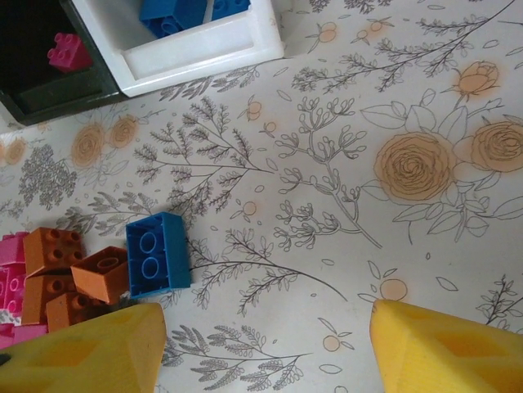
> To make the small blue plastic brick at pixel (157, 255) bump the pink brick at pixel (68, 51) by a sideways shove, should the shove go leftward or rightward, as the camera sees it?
leftward
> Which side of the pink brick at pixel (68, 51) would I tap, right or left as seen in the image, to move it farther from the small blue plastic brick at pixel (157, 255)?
right
